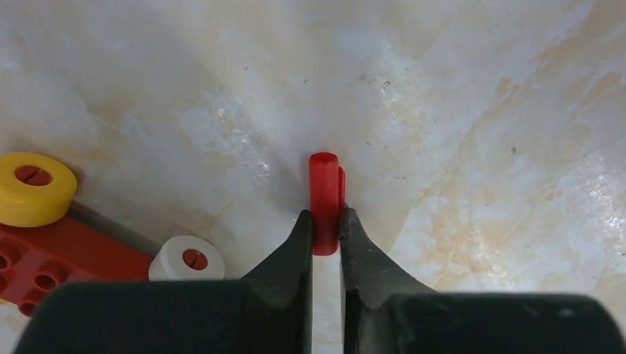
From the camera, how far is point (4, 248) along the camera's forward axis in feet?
0.414

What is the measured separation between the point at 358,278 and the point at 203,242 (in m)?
0.095

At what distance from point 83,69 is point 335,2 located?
0.090m

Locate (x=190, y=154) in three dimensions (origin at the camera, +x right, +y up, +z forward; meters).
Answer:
(-0.047, 0.009, 0.141)

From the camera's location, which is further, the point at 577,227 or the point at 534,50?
the point at 577,227

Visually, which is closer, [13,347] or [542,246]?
[13,347]

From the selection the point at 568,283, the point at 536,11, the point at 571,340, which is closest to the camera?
the point at 571,340

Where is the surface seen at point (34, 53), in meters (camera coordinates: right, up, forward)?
(-0.095, 0.042, 0.126)

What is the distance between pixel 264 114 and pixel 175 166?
4.2 centimetres

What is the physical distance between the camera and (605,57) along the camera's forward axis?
0.391ft

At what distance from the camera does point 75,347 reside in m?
0.033

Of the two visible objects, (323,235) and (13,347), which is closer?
(13,347)

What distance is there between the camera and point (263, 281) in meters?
0.080

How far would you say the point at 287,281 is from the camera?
0.261 ft

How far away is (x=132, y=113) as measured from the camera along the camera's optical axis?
13.5cm

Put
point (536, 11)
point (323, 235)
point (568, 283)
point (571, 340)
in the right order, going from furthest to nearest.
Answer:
point (568, 283) → point (323, 235) → point (536, 11) → point (571, 340)

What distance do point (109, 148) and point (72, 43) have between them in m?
0.038

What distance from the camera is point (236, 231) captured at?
0.515 feet

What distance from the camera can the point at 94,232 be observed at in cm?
14.7

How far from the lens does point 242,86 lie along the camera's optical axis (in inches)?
5.07

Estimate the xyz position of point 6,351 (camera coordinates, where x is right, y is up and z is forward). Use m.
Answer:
(-0.027, -0.016, 0.034)

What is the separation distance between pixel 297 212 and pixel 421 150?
5.6 centimetres

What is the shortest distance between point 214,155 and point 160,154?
0.021m
